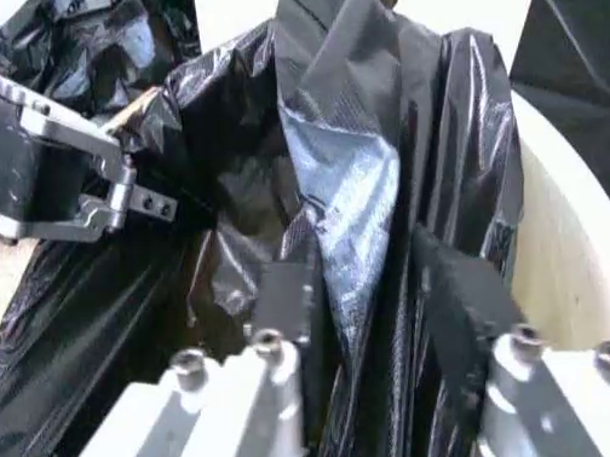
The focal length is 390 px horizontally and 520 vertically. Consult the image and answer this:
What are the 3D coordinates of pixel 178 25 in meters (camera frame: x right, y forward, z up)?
(-0.267, 0.860, 0.321)

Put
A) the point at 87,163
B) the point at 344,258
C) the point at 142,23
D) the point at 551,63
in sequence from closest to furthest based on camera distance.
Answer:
the point at 344,258 < the point at 87,163 < the point at 551,63 < the point at 142,23

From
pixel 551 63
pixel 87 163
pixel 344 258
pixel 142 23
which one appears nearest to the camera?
pixel 344 258

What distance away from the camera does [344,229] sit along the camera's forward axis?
11.8 centimetres

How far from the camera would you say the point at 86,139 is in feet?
0.56

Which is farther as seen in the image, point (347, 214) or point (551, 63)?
point (551, 63)

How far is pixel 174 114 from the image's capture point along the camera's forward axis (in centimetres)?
21.1

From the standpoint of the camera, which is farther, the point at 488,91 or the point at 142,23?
the point at 142,23

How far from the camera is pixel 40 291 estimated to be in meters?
0.19

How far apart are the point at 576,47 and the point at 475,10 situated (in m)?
0.12

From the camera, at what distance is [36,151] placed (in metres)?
0.15

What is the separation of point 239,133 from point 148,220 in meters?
0.06

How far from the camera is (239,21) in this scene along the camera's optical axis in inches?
27.99

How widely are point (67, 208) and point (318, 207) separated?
0.12 m

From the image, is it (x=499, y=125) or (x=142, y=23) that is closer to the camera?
(x=499, y=125)

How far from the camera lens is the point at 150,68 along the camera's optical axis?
0.83 meters

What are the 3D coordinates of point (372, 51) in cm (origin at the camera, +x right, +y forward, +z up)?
(2.2, 12.7, 4.2)

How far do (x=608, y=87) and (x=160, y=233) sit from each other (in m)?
0.35

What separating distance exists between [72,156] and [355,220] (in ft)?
0.41

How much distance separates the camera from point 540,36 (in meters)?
0.33

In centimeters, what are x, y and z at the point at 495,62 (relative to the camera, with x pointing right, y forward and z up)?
(7.3, 14.9, 4.8)

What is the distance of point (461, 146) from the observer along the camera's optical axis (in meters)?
0.14

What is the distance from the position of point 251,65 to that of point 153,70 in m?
0.71
